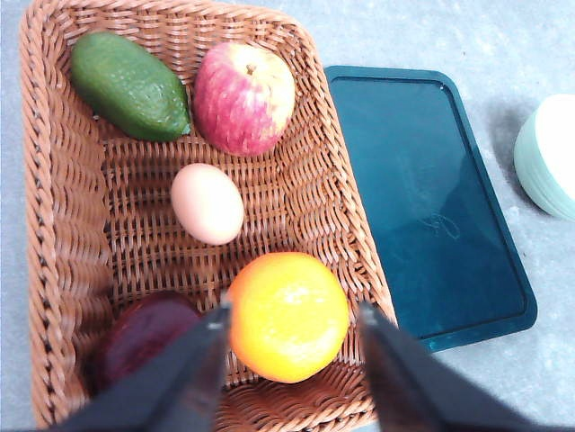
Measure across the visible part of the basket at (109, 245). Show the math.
Physical size ~ 19.7 cm
Opposite edges: (27, 220), (363, 210)
Size in pixels = sqrt((363 - 27)**2 + (220 - 210)**2) = 336 px
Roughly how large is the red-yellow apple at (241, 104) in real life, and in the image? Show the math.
Physical size ~ 7.5 cm
Opposite edges: (230, 153), (255, 47)
Size in pixels = sqrt((255 - 230)**2 + (153 - 47)**2) = 109 px
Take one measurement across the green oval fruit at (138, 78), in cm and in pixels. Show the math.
Physical size ~ 5.2 cm
Opposite edges: (109, 120), (154, 56)
Size in pixels = sqrt((154 - 109)**2 + (120 - 56)**2) = 78 px
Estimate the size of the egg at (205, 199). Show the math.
Physical size ~ 5.6 cm
Opposite edges: (194, 164), (221, 244)
Size in pixels = sqrt((221 - 194)**2 + (244 - 164)**2) = 84 px
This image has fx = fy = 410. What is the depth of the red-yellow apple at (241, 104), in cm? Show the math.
Depth = focal length * physical size / size in pixels = 410 * 7.5 / 109 = 28.2 cm
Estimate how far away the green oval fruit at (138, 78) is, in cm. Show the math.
Depth = focal length * physical size / size in pixels = 410 * 5.2 / 78 = 27.3 cm
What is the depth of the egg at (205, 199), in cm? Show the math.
Depth = focal length * physical size / size in pixels = 410 * 5.6 / 84 = 27.3 cm
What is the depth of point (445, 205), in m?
0.388
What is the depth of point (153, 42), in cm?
30.1
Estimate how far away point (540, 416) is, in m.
0.344
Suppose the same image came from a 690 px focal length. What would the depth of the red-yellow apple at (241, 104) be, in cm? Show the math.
Depth = focal length * physical size / size in pixels = 690 * 7.5 / 109 = 47.5 cm
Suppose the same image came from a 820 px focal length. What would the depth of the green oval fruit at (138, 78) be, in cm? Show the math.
Depth = focal length * physical size / size in pixels = 820 * 5.2 / 78 = 54.7 cm
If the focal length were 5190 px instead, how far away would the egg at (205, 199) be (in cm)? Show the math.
Depth = focal length * physical size / size in pixels = 5190 * 5.6 / 84 = 346.0 cm
